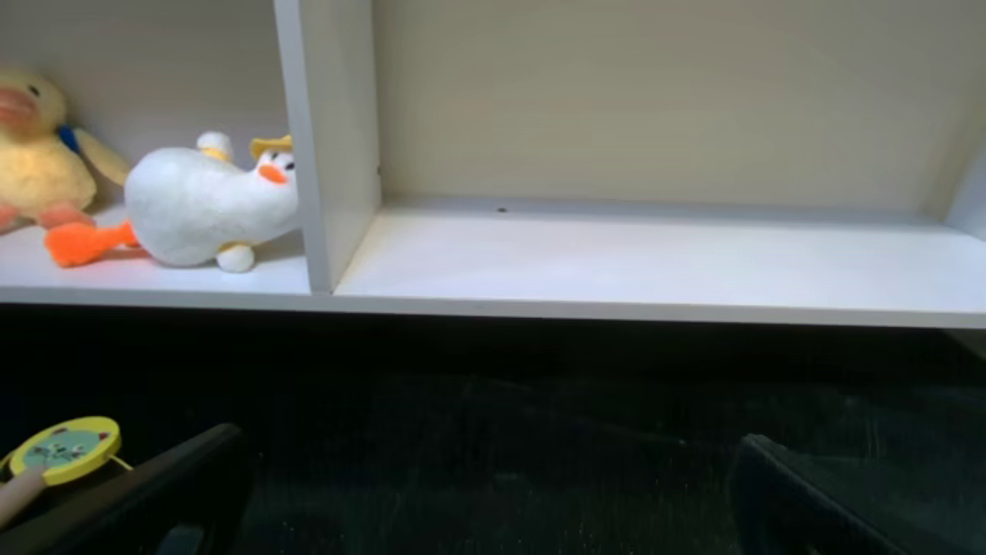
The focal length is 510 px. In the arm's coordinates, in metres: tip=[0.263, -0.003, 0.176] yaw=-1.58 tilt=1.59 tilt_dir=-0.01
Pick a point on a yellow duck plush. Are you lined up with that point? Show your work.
Yellow duck plush: pixel (46, 178)
Spot straight below the gripper: below the picture
Error right in the picture ≈ -0.341 m
Error up in the picture ≈ 0.292 m
Picture right, in the arm's axes = (cos(yaw), sin(yaw)) = (cos(-1.58), sin(-1.58)) = (-0.009, -1.000)
Picture up, in the arm's axes = (-sin(yaw), cos(yaw)) = (1.000, -0.009)
Move = error right × picture right + error up × picture up = -0.341 × (-0.009, -1.000) + 0.292 × (1.000, -0.009) = (0.295, 0.338) m
Target = tip + move = (0.263, -0.003) + (0.295, 0.338) = (0.558, 0.335) m
Length of the move = √(0.295² + 0.338²) = 0.449 m
Lined up (within 0.02 m)? 0.449 ≥ 0.02, so no
